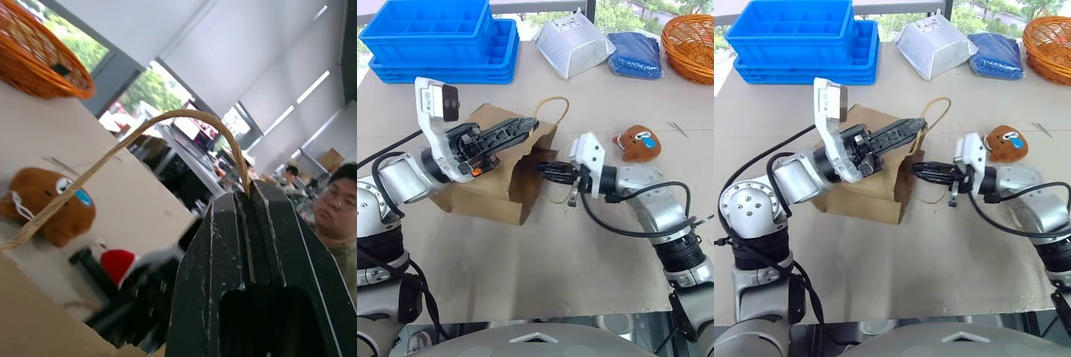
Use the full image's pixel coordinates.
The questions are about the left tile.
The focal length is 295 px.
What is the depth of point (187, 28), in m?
1.426
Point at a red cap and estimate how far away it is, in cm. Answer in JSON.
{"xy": [120, 264], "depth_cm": 31.0}
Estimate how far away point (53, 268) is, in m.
0.284
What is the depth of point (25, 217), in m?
0.278
